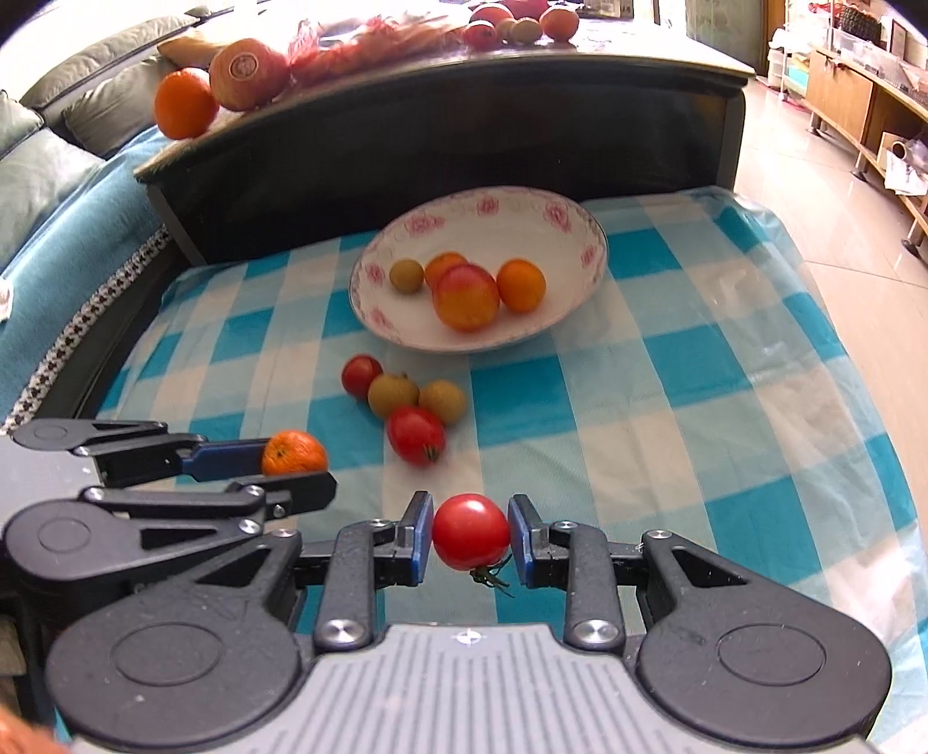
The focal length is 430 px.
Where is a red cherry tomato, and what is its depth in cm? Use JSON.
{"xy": [471, 531], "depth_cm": 12.6}
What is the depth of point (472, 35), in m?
0.27
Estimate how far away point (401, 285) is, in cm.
30.2
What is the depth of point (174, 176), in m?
0.36
